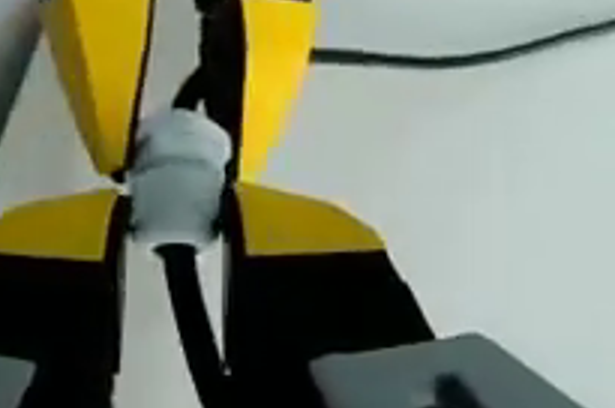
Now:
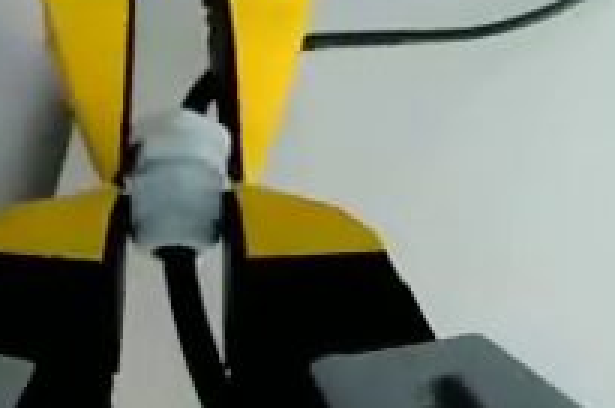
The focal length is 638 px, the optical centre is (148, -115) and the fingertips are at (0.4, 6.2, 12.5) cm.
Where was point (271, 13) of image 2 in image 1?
[280, 30]
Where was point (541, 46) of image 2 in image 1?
[511, 84]
